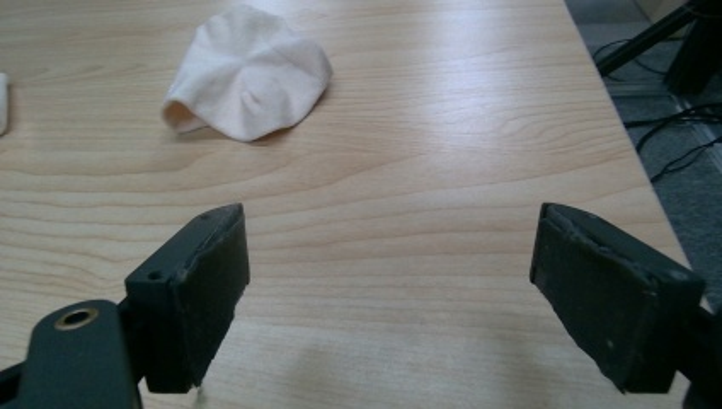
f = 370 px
Prompt: What is the distance between the camera and the spot at pixel column 256, row 242? (Unit: m) Round it. Leave out the unit.
Response: 0.15

Prompt: What distance is the spot at pixel column 642, row 50 from the camera at? (Unit: m) Round it. Leave out the unit.
Response: 1.12

Prompt: Who's farther from the camera here, the spot at pixel column 481, row 164 or the bunched sock at column 247, row 72?
Response: bunched sock at column 247, row 72

